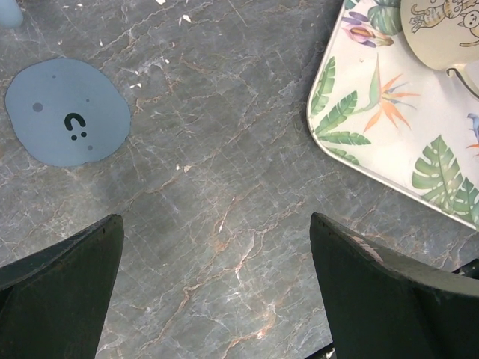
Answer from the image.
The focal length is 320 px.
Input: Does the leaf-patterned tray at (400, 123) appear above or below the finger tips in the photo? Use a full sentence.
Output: The leaf-patterned tray at (400, 123) appears above the finger tips in the photo.
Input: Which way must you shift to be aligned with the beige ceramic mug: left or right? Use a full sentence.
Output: Measured against the claw, the beige ceramic mug lies right.
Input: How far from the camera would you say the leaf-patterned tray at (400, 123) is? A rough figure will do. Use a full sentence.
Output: From the viewpoint of this photo, the leaf-patterned tray is 332 millimeters away.
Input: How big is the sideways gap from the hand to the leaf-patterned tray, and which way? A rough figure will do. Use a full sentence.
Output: The left/right displacement of the leaf-patterned tray relative to the tool tip is 190 millimeters right.
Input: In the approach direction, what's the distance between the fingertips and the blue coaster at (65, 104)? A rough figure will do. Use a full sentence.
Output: Along the gripper's pointing direction, the blue coaster lies ahead of the fingertips by 122 millimeters.
